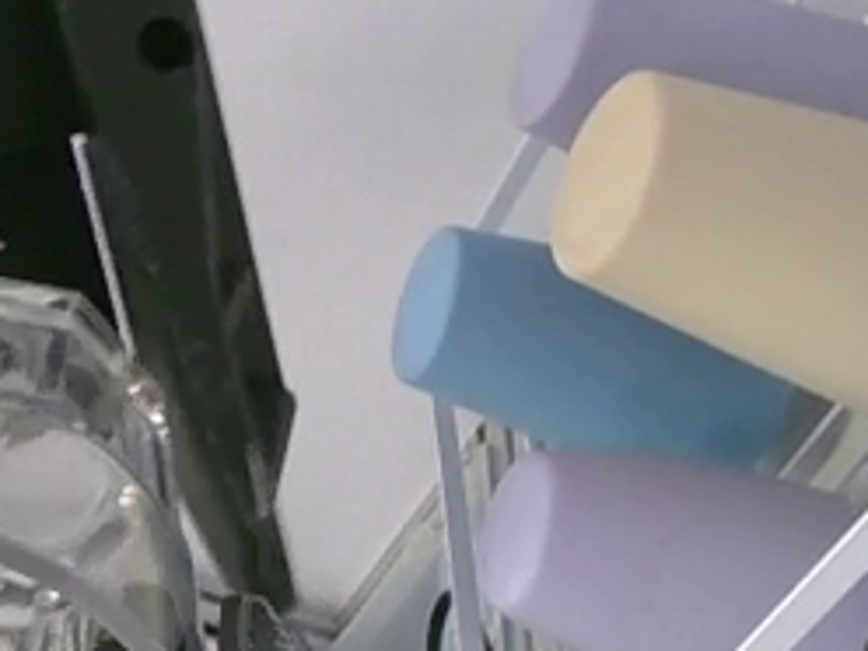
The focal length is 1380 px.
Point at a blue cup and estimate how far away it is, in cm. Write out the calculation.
Position in the image: (586, 351)
Endpoints: (407, 282), (771, 454)
Span in pixels = sqrt((771 - 407)^2 + (454 - 282)^2) = 403 px
Real span: about 14.6 cm
Depth = focal length * real span / span in pixels = 1380 * 14.6 / 403 = 50.0 cm
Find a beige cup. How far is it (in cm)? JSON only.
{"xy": [827, 236], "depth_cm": 36.2}
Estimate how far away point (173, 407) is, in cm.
17.2
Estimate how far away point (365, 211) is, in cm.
72.9
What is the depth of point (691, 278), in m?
0.369
